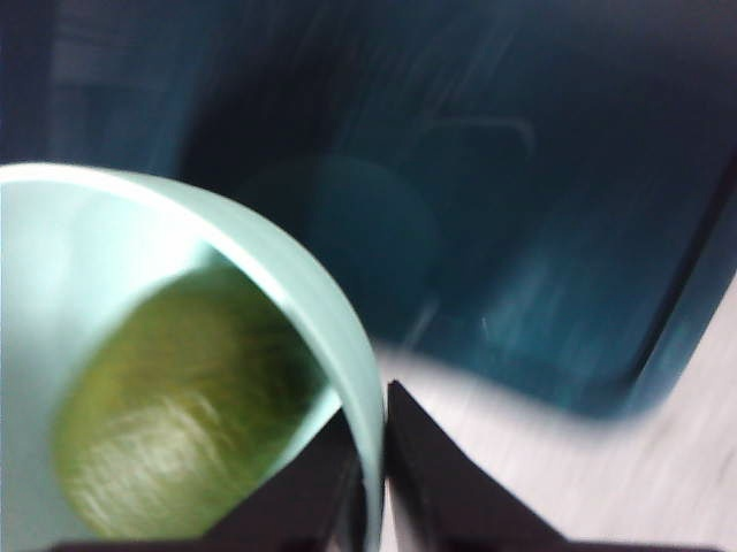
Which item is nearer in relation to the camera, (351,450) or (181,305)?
(351,450)

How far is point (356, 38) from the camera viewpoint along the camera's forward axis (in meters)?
0.164

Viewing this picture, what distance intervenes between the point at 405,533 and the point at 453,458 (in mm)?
22

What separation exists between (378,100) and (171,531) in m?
0.132

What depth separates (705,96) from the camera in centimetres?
15.2

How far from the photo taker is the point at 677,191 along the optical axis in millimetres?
159

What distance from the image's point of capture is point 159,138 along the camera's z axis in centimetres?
18.3

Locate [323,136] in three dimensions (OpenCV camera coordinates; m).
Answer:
(-0.018, -0.046, 0.173)

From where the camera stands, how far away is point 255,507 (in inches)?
2.85

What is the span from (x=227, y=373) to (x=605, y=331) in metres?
0.124

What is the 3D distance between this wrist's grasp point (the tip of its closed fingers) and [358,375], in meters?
0.030

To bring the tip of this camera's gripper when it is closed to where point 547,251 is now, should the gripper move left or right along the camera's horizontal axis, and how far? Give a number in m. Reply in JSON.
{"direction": "right", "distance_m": 0.054}

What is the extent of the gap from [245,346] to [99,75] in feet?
0.418

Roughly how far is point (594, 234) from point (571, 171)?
0.070ft

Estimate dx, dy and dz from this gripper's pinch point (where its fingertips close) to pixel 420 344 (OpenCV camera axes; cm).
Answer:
(1.4, -0.5, 6.2)

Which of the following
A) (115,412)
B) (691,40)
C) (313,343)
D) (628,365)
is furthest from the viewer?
(628,365)

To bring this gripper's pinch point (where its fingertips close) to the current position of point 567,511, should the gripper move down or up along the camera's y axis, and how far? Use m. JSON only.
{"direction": "down", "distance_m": 0.059}

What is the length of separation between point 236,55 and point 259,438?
12.5cm

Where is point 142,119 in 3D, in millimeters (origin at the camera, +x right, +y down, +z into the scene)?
(-82, -54, 182)

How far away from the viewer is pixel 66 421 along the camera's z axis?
11.5 cm

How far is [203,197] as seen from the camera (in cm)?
10.2

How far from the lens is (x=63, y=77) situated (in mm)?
184

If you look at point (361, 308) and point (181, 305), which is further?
point (361, 308)

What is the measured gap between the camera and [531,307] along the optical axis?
175mm

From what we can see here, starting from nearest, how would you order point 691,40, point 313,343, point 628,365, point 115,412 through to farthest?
point 313,343 < point 115,412 < point 691,40 < point 628,365

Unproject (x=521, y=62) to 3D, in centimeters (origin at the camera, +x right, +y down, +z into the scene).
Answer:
(4.3, -6.4, 15.8)
